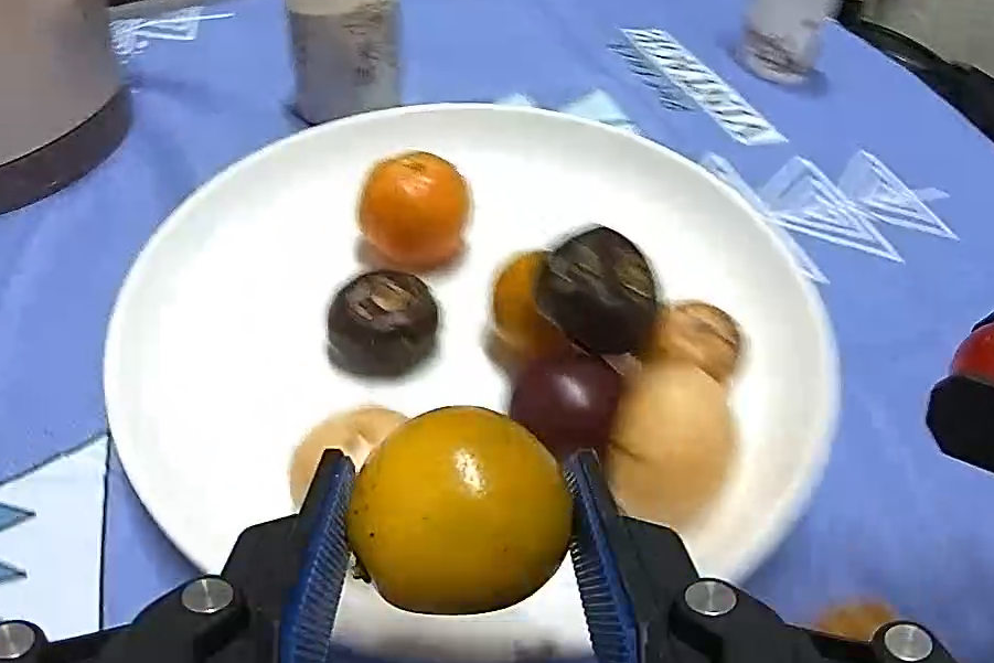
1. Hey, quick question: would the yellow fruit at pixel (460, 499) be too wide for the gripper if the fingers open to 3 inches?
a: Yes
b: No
b
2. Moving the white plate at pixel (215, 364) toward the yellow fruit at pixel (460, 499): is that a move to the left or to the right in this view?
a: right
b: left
a
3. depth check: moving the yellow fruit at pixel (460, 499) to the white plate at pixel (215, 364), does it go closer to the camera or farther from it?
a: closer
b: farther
b
